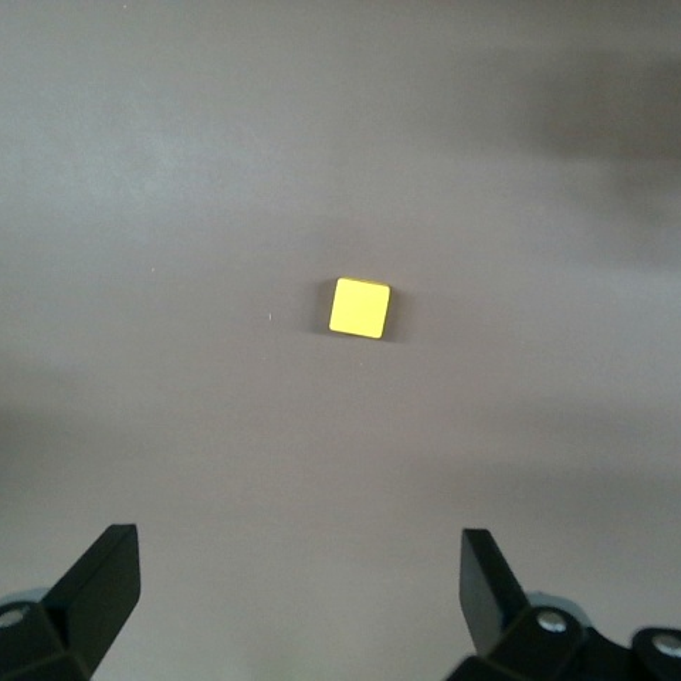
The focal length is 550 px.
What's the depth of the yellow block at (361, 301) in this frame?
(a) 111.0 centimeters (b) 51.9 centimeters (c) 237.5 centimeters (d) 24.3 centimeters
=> b
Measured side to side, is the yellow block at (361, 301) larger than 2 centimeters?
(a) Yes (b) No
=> a
